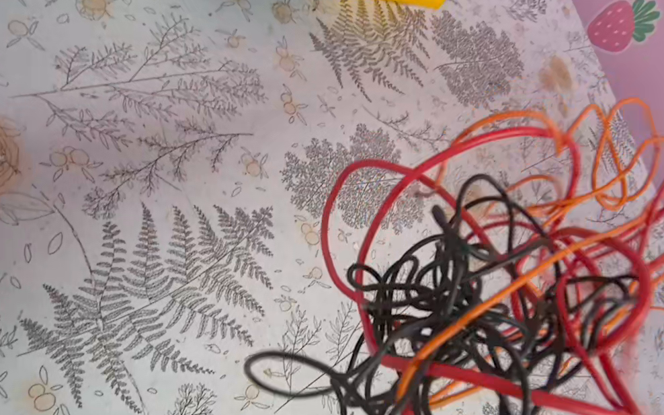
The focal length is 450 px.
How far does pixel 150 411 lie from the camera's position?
0.753 feet

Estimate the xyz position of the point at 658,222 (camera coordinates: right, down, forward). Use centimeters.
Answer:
(44.1, 2.3, 61.3)

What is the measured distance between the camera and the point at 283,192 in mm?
323

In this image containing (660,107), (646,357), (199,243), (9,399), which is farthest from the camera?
(660,107)

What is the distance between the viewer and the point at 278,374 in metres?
0.273

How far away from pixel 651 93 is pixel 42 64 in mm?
757

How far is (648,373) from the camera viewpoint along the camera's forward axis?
18.90 inches

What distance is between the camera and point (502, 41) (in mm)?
552

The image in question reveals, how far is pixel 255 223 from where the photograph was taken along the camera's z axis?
0.992 feet

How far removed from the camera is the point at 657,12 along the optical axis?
2.197ft

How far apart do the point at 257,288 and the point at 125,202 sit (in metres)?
0.092

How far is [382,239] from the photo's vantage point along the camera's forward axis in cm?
35.4

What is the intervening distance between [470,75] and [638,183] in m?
0.310

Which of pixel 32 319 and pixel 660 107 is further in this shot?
pixel 660 107

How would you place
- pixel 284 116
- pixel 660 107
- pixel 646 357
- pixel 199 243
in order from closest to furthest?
pixel 199 243, pixel 284 116, pixel 646 357, pixel 660 107

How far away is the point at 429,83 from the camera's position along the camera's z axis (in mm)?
452

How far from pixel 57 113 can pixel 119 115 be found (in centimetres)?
3.2

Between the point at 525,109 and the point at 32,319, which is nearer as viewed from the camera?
the point at 32,319

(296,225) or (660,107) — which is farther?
(660,107)

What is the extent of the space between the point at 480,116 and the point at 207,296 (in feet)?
1.105

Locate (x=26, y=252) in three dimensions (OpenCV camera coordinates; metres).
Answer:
(-0.158, 0.023, 0.230)

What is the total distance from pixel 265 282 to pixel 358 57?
215mm

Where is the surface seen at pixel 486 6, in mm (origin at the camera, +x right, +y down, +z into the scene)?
(179, -212, 559)
